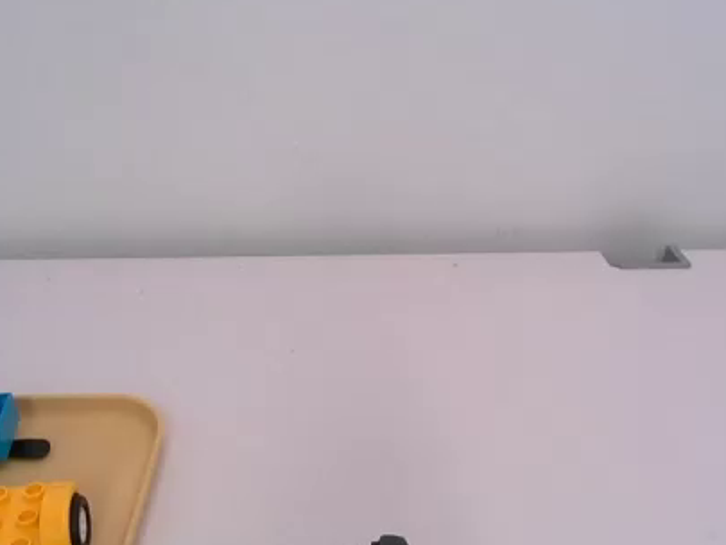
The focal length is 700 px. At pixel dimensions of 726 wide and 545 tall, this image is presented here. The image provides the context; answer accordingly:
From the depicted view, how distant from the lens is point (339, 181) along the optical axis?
57.3 cm

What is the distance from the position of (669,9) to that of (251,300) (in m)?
0.369

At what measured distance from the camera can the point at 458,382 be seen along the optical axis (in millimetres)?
425

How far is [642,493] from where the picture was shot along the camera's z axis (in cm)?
34.5

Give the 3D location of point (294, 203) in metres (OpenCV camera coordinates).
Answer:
(-0.056, -0.056, 0.581)

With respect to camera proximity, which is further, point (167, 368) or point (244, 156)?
point (244, 156)

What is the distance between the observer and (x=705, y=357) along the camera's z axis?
0.447 meters

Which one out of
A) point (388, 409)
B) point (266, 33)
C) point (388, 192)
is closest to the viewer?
point (388, 409)

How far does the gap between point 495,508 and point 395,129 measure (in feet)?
1.040

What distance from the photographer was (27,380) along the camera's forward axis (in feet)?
1.386

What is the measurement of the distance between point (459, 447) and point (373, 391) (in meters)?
0.066

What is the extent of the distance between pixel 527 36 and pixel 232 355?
315mm

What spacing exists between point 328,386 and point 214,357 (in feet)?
0.261

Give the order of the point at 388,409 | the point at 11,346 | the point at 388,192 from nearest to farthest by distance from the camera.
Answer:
1. the point at 388,409
2. the point at 11,346
3. the point at 388,192

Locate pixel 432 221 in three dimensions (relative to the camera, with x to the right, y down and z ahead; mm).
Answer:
(59, -42, 592)

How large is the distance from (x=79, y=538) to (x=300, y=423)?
131mm

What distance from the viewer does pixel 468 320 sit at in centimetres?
48.5

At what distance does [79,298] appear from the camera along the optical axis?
50.7cm

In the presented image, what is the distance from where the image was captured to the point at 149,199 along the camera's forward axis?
574 mm

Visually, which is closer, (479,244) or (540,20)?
(540,20)

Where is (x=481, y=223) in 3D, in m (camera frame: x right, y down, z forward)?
(0.100, -0.041, 0.595)

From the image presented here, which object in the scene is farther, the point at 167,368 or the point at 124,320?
the point at 124,320

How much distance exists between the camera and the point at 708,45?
0.532 meters
